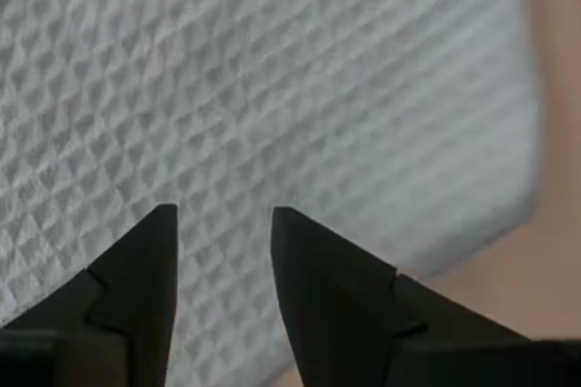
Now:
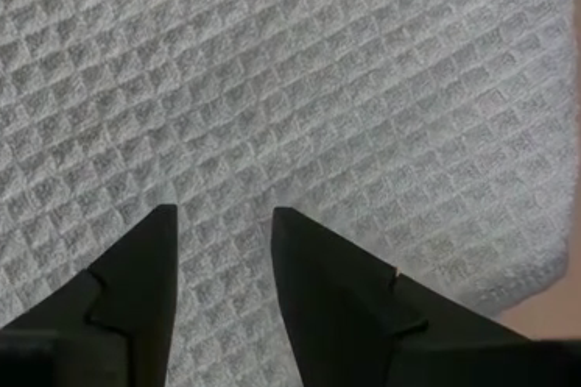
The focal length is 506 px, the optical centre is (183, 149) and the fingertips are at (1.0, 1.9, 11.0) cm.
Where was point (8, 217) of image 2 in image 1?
[19, 203]
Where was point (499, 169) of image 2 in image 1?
[462, 122]
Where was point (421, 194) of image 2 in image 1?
[395, 151]
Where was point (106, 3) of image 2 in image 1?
[89, 3]
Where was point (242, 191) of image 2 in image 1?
[228, 162]
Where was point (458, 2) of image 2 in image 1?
out of view
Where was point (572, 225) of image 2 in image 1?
[536, 166]
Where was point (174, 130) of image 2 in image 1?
[161, 112]
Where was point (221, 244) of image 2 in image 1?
[215, 210]
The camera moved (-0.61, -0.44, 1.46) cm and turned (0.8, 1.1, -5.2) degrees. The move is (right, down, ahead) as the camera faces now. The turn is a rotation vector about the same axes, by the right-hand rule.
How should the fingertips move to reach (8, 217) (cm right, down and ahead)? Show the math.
In image 1: (19, 203)
Lens distortion: small
Corrected for the turn = (19, 203) rotated by (-0.8, -1.1, 5.2) degrees = (3, 195)
Parallax in y = 195 - 217 = -22 px
Pixels from centre = 195 - 149 = 46 px
Depth = (focal length * move down - pixels from centre * move ahead) / parallax = (506 * (-0.44) - 46 * 1.46) / (-22) = (-222.64 - 67.16) / (-22) = -289.8 / (-22) = 13.2 cm
Right of the camera = (x - centre x) * depth / focal length = (8 - 183) * 13.2 / 506 = -4.6 cm
Down from the camera = (y - centre y) * depth / focal length = (217 - 149) * 13.2 / 506 = 1.8 cm
Offset = (right, down, depth) - fingertips = (-4.6, 1.8, 13.2) - (1.0, 1.9, 11.0) = (-5.6, -0.1, 2.2) cm
Between the fingers? no
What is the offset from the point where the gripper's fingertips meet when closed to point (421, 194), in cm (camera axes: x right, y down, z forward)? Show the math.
In image 1: (395, 151)
Lens distortion: small
Corrected for the turn = (395, 151) rotated by (-0.8, -1.1, 5.2) degrees = (382, 177)
Parallax in x = 382 - 421 = -39 px
Pixels from centre = 382 - 183 = 199 px
Depth = (focal length * move right - pixels from centre * move ahead) / parallax = (506 * (-0.61) - 199 * 1.46) / (-39) = (-308.66 - 290.54) / (-39) = -599.2 / (-39) = 15.4 cm
Right of the camera = (x - centre x) * depth / focal length = (421 - 183) * 15.4 / 506 = 7.2 cm
Down from the camera = (y - centre y) * depth / focal length = (194 - 149) * 15.4 / 506 = 1.4 cm
Offset = (right, down, depth) - fingertips = (7.2, 1.4, 15.4) - (1.0, 1.9, 11.0) = (6.2, -0.5, 4.4) cm
Between the fingers? no
